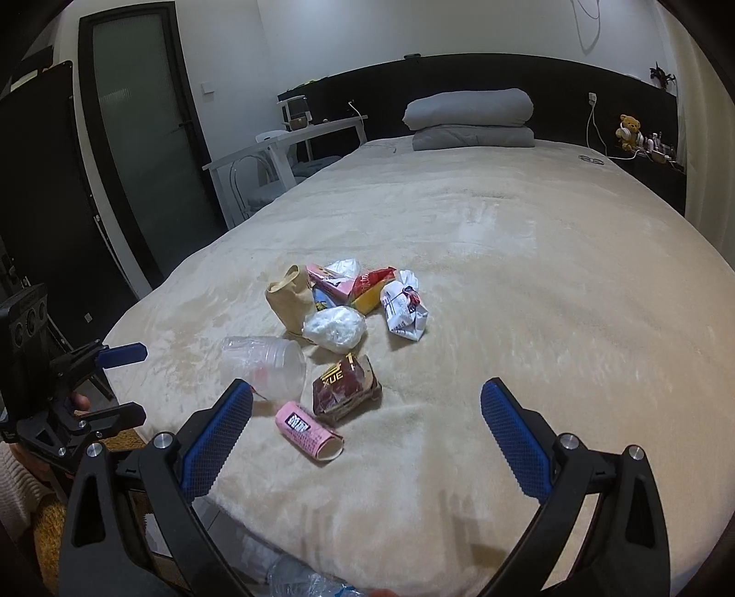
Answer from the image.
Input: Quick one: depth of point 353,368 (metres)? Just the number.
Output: 0.250
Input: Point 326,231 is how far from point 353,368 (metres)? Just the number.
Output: 0.372
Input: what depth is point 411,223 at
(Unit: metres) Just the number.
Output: 0.502
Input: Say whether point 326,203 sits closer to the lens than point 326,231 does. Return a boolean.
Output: false
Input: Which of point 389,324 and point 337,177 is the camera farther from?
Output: point 337,177
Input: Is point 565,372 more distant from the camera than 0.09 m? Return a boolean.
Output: true
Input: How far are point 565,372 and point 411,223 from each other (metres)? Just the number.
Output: 0.373
